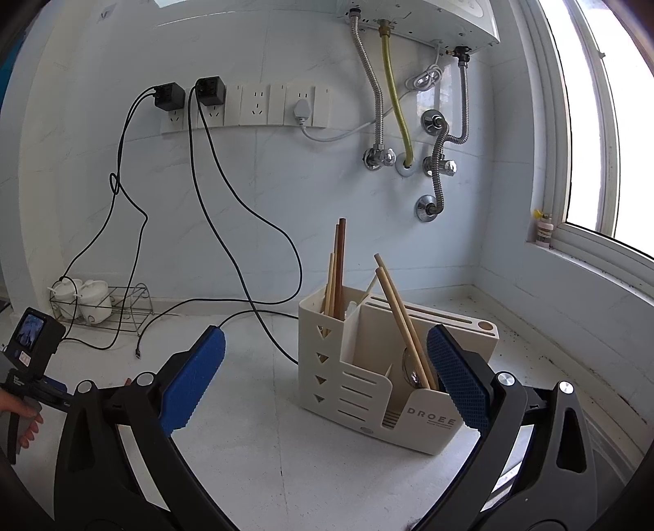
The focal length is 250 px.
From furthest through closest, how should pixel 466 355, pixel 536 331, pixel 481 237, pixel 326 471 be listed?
pixel 481 237
pixel 536 331
pixel 326 471
pixel 466 355

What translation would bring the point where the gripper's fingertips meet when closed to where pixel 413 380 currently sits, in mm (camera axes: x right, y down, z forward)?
(84, 82, 83)

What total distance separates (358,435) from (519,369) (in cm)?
34.8

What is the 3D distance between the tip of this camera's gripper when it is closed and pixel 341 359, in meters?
0.14

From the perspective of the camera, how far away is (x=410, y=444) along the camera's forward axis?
23.0 centimetres

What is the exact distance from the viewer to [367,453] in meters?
0.24

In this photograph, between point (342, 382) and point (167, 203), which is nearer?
point (342, 382)

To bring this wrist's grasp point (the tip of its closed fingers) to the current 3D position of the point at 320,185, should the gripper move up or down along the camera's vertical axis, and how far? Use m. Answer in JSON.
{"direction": "up", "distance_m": 0.182}

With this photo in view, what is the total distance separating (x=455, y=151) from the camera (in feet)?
1.68

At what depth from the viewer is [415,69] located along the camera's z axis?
427 millimetres

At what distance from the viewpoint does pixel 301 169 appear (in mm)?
470

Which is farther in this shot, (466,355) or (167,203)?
(167,203)

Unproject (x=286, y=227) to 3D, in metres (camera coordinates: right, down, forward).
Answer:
(-0.078, -0.062, 0.504)

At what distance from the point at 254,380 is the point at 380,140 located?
0.49m

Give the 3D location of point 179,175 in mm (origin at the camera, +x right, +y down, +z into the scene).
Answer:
(-292, -166, 424)

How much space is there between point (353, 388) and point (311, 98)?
486 mm

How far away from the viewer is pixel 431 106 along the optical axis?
1.525ft

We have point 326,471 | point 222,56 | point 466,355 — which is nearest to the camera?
point 466,355

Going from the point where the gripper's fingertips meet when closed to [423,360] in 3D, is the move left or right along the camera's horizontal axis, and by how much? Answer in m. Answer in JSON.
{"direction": "right", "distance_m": 0.098}

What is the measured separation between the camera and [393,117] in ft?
1.49

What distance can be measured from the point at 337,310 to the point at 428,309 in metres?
0.11

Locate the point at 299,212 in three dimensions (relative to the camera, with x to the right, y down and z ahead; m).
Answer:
(-0.052, -0.092, 0.498)

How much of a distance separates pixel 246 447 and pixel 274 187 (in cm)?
44.2

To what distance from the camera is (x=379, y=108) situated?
0.42 meters

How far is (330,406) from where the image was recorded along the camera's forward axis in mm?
275

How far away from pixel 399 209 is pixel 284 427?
47.6 cm

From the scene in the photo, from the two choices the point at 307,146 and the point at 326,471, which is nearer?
the point at 326,471
